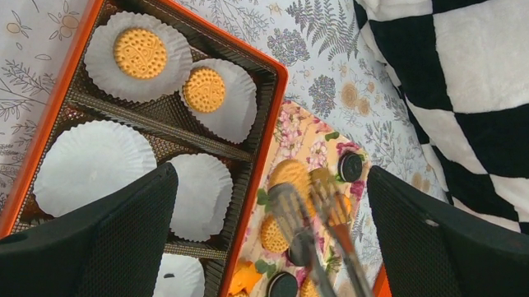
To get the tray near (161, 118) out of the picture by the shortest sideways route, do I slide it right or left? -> left
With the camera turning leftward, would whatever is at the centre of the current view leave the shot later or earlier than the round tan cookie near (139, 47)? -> earlier
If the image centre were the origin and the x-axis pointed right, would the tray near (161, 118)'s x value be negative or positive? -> negative
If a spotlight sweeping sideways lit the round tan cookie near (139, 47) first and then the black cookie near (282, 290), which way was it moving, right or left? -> right
